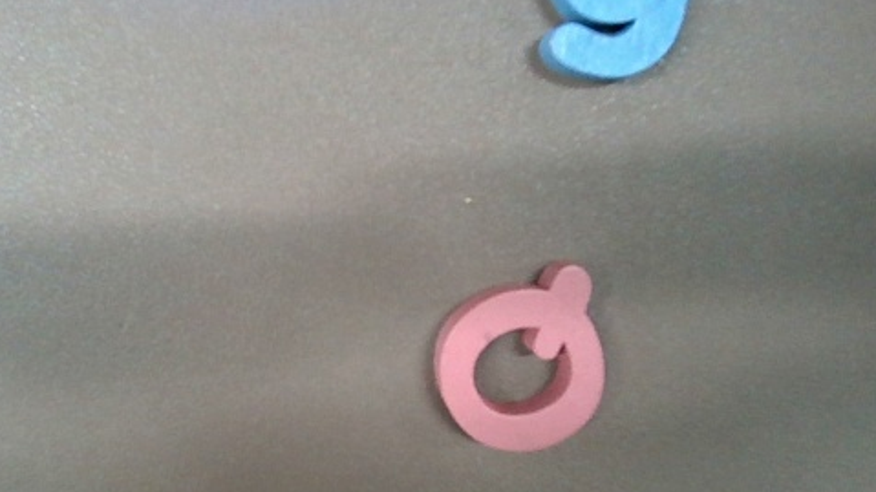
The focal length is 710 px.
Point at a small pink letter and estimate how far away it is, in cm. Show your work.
Location: (547, 311)
Edge pixels: (442, 398), (597, 337)
Size in the image = √((597 − 442)² + (398 − 337)²) = 167 px
Physical size ≈ 3.2 cm
Distance from the camera = focal length × physical size / size in the image = 710 × 3.2 / 167 = 13.6 cm
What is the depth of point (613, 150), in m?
0.137
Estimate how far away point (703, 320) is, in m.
0.142
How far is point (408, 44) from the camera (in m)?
0.133
